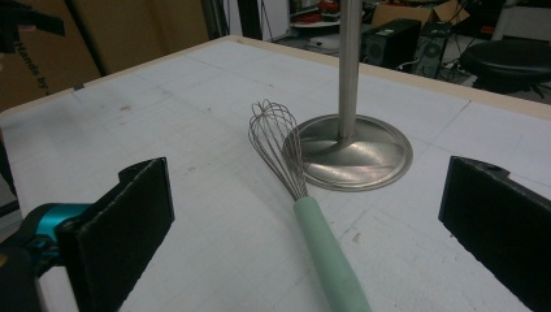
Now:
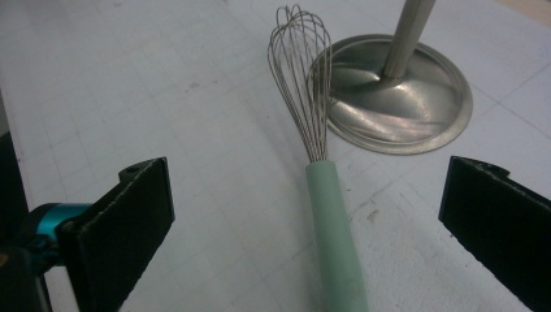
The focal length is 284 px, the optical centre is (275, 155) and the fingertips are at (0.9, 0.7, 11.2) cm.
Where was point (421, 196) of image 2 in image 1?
[392, 217]
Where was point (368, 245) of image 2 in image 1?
[358, 261]
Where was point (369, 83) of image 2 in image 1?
[330, 147]
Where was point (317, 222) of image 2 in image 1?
[311, 244]
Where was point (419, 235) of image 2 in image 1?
[398, 246]
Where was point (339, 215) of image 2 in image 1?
[327, 234]
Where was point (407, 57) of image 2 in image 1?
[352, 121]
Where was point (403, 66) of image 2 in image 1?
[352, 128]
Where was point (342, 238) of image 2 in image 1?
[333, 250]
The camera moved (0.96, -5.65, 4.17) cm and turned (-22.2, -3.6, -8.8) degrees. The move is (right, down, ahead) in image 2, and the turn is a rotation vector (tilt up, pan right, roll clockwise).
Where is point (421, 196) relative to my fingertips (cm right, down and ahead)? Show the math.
In image 1: (392, 217)
Lens distortion: small
Without the rotation = (392, 217) rotated by (22.2, 3.6, 8.8) degrees = (408, 125)
Parallax in y = 125 − 196 = -71 px
Pixels from centre = 125 − 155 = -30 px
Depth = (focal length × move down − pixels from centre × move ahead) / parallax = (284 × (-5.65) − (-30) × 4.17) / (-71) = (-1604.6 − (-125.1)) / (-71) = -1479.5 / (-71) = 20.8 cm
Right of the camera = (x − centre x) × depth / focal length = (421 − 275) × 20.8 / 284 = 10.7 cm
Down from the camera = (y − centre y) × depth / focal length = (196 − 155) × 20.8 / 284 = 3.0 cm
From the fingertips = (right, down, depth) − fingertips = (10.7, 3.0, 20.8) − (0.9, 0.7, 11.2) = (9.8, 2.3, 9.6) cm
Would the fingertips close on that exact spot? no
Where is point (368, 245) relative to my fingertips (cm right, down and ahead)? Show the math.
In image 1: (358, 261)
Lens distortion: small
Without the rotation = (358, 261) rotated by (22.2, 3.6, 8.8) degrees = (363, 160)
Parallax in y = 160 − 245 = -85 px
Pixels from centre = 160 − 155 = 5 px
Depth = (focal length × move down − pixels from centre × move ahead) / parallax = (284 × (-5.65) − 5 × 4.17) / (-85) = (-1604.6 − 20.85) / (-85) = -1625.45 / (-85) = 19.1 cm
Right of the camera = (x − centre x) × depth / focal length = (368 − 275) × 19.1 / 284 = 6.3 cm
Down from the camera = (y − centre y) × depth / focal length = (245 − 155) × 19.1 / 284 = 6.1 cm
From the fingertips = (right, down, depth) − fingertips = (6.3, 6.1, 19.1) − (0.9, 0.7, 11.2) = (5.4, 5.4, 7.9) cm
Would the fingertips close on that exact spot? no
